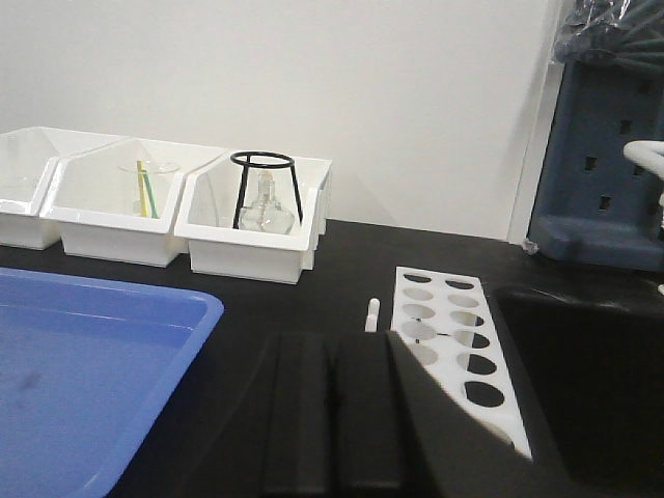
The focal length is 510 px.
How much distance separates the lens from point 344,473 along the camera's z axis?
73 millimetres

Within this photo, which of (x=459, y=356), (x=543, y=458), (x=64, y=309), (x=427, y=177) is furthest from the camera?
(x=427, y=177)

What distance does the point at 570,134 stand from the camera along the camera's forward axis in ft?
2.451

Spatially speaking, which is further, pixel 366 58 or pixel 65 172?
pixel 366 58

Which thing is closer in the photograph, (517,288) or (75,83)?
(517,288)

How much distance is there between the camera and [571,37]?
25.83 inches

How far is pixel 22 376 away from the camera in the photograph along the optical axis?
0.408 m

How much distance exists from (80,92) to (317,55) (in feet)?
1.298

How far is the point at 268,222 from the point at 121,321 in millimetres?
229

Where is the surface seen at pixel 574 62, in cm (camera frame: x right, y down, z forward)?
(31.5, -22.6, 67.4)

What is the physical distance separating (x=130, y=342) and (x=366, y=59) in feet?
1.735

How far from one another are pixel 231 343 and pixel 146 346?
2.92 inches

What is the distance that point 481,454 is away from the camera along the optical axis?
7.2 centimetres

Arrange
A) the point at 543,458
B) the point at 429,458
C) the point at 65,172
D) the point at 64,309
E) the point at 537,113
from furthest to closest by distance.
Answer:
the point at 537,113 → the point at 65,172 → the point at 64,309 → the point at 543,458 → the point at 429,458

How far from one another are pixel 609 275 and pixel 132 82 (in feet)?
2.530

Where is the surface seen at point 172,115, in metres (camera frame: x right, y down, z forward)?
(-0.259, -0.196, 0.836)

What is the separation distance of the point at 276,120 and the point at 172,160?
0.172 m

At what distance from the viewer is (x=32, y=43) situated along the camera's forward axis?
825 millimetres

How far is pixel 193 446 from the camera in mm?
355

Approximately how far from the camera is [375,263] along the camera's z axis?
0.696 meters

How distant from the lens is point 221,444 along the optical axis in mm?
78

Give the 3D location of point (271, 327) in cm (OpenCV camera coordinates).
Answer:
(-6.1, 9.1, 51.4)
